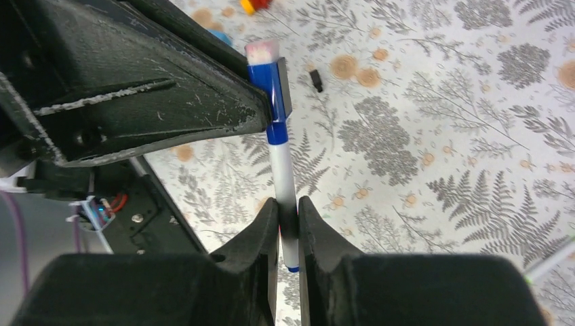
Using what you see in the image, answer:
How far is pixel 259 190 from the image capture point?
0.434 meters

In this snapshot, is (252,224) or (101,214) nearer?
(252,224)

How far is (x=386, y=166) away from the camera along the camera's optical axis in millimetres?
394

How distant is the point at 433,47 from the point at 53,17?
1.424 feet

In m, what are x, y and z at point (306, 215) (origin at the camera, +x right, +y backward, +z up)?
(0.006, -0.111, -0.019)

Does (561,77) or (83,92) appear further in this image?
(561,77)

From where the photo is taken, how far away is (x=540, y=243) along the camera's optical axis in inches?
13.21

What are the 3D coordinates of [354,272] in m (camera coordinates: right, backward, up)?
(0.008, -0.035, -0.013)

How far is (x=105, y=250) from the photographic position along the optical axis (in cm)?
48.3

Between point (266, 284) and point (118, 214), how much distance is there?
19.21 inches

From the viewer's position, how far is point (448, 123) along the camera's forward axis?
0.384 metres

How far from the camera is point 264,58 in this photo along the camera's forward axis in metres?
0.104

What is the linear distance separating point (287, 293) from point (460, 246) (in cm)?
22.7

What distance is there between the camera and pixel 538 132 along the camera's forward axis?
1.169ft

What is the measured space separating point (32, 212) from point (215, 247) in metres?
0.385

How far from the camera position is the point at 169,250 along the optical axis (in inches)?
17.67

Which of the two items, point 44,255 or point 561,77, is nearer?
point 561,77

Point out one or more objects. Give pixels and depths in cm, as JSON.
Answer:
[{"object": "table", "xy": [441, 135], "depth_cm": 38.4}]
